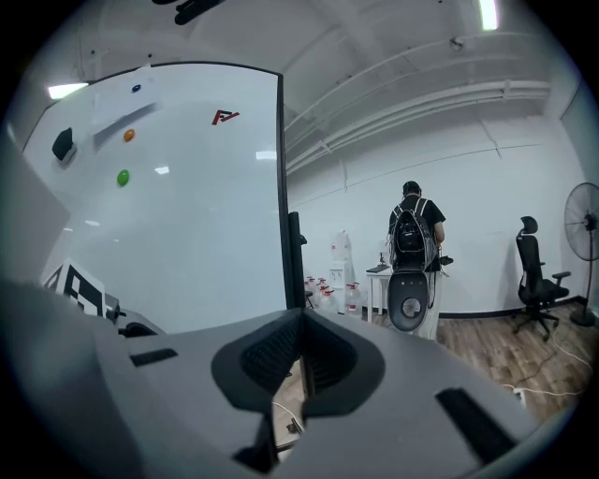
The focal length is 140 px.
### The spot at pixel x=364, y=154 and the spot at pixel x=331, y=181: which is further from the camera?
[A] the spot at pixel x=364, y=154
[B] the spot at pixel x=331, y=181
[B]

### Does the gap between the lens and the spot at pixel x=312, y=287 exceed 1 m?
[A] No
[B] Yes
[B]

### Report the depth value at the spot at pixel x=279, y=151.
[A] 0.3 m
[B] 0.2 m
[A]

### Order the spot at pixel x=365, y=278 and the spot at pixel x=353, y=301 by distance to the camera: which is closest?
[A] the spot at pixel x=353, y=301
[B] the spot at pixel x=365, y=278
[A]

### Please determine how far apart the spot at pixel x=331, y=181 and the spot at pixel x=312, y=287 are.
[A] 2.2 m
[B] 1.3 m
[A]

### the depth at the spot at pixel x=348, y=138?
[A] 3.1 m
[B] 2.0 m
[B]

